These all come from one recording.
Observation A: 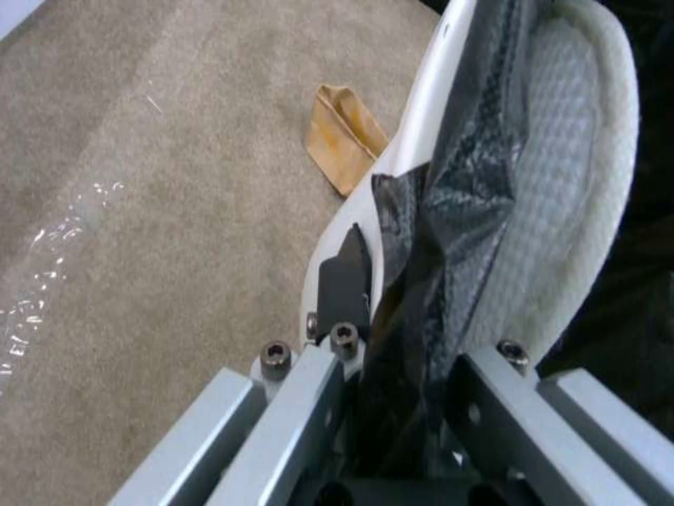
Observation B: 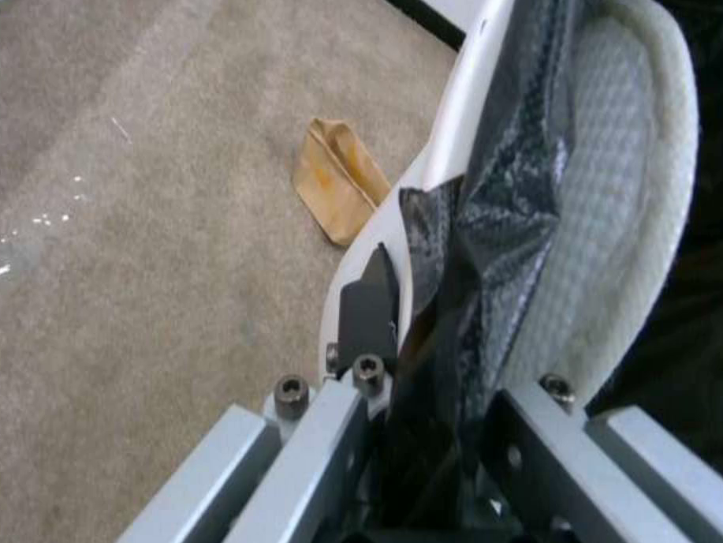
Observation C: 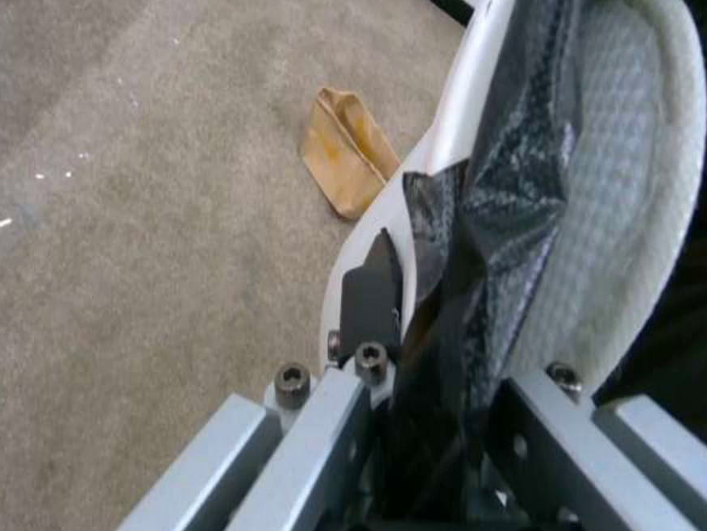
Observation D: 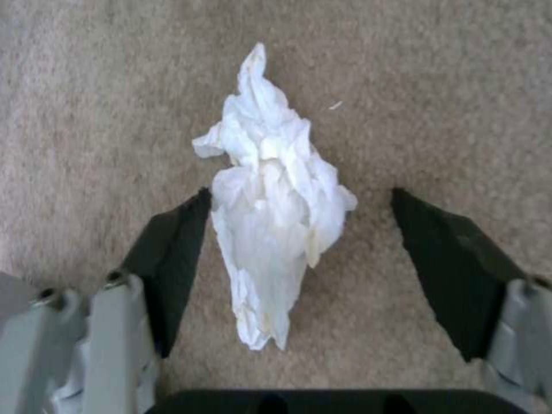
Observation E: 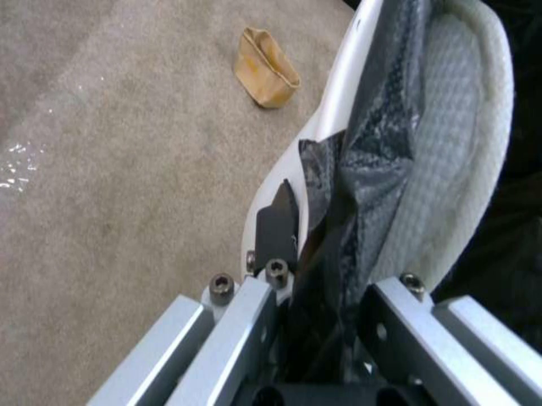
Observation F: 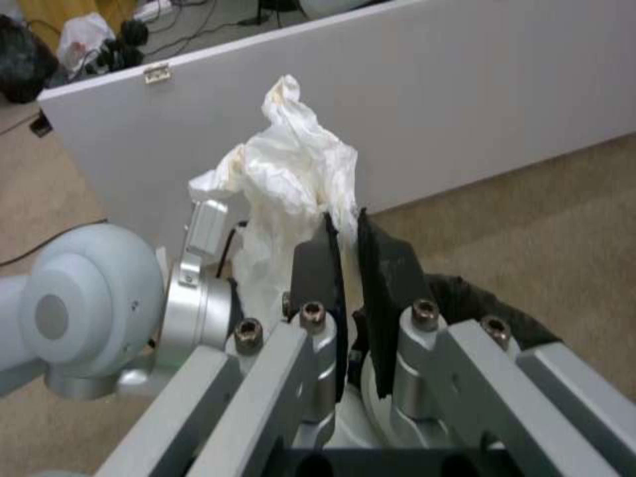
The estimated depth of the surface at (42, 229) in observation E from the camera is 0.379 metres.
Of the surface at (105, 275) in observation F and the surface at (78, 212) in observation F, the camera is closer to the surface at (105, 275) in observation F.
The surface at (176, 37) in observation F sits 1.854 metres from the camera.
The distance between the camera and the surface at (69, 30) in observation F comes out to 1.715 metres.
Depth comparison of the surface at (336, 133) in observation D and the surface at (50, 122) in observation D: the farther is the surface at (50, 122) in observation D.
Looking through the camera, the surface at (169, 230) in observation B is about 0.490 metres away.
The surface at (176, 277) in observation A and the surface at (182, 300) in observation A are 0.026 metres apart.
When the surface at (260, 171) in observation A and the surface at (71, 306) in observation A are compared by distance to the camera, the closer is the surface at (71, 306) in observation A.
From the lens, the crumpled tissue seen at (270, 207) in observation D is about 0.132 metres away.
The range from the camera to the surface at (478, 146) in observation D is 0.112 metres.
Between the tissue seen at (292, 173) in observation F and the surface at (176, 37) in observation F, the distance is 2.076 metres.
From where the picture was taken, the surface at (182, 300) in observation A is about 0.428 metres away.
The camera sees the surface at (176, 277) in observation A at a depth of 0.437 metres.
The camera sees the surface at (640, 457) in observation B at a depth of 0.073 metres.
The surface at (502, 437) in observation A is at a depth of 0.076 metres.
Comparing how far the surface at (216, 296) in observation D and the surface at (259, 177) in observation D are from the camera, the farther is the surface at (216, 296) in observation D.
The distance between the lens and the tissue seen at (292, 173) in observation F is 0.140 metres.
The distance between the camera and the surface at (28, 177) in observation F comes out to 1.255 metres.
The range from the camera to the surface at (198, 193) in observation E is 0.510 metres.
